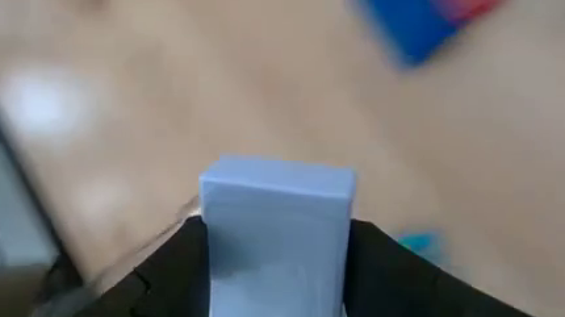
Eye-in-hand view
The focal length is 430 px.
Query: How far away from the fingertips is the pale blue block at (276, 203)?
Options: 1 cm | 2 cm
Result: 2 cm
